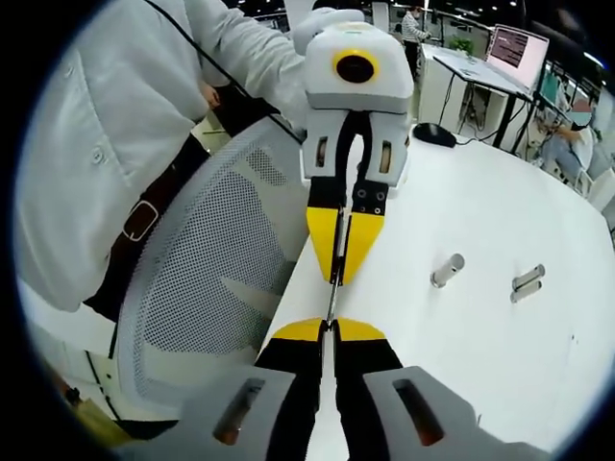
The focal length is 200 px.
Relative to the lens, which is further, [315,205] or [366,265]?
[366,265]

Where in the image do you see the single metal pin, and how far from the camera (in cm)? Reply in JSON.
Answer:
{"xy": [448, 270], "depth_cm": 19.7}

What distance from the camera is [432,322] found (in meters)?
0.211

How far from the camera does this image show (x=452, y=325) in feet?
0.665

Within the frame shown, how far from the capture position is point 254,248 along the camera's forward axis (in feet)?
0.890

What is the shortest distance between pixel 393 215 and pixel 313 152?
0.206 meters

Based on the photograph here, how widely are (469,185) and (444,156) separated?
9.3 cm

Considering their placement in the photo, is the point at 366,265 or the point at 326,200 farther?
the point at 366,265

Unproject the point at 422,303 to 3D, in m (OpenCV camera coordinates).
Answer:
(0.132, 0.093, 0.227)

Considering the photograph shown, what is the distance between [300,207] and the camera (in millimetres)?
321

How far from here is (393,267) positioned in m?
0.261

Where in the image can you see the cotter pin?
(333, 296)

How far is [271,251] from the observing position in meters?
0.293

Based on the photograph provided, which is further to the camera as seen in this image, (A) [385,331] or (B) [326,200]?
(A) [385,331]

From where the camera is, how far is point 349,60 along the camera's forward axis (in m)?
0.085

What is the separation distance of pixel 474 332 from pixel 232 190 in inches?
14.71

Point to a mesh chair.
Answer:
[207, 278]

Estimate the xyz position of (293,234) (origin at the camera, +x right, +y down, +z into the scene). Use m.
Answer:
(-0.041, 0.005, 0.318)

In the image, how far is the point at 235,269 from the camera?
0.250 metres

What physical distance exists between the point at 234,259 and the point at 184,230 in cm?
7.8
